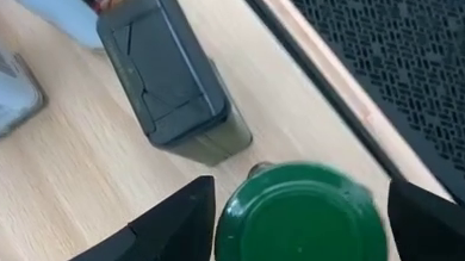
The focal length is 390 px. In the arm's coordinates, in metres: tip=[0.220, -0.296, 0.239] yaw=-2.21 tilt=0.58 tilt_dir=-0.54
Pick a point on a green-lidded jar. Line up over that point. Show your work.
Green-lidded jar: at (302, 241)
Spot straight below the gripper: (305, 194)
Offset right in the image ≈ -0.001 m
Offset up in the image ≈ -0.012 m
Image right, in the arm's axes = (cos(yaw), sin(yaw)) = (cos(-2.21), sin(-2.21)) = (-0.597, -0.803)
Image up, in the arm's axes = (-sin(yaw), cos(yaw)) = (0.803, -0.597)
Move = offset right * image right + offset up * image up = -0.001 * (-0.597, -0.803) + (-0.012) * (0.803, -0.597) = (-0.009, 0.008) m
New position = tip + move = (0.220, -0.296) + (-0.009, 0.008) = (0.211, -0.288) m
Length of the move = sqrt((-0.009)^2 + 0.008^2) = 0.012 m
Lined up to begin with (within 0.02 m)? 0.012 < 0.02, so yes
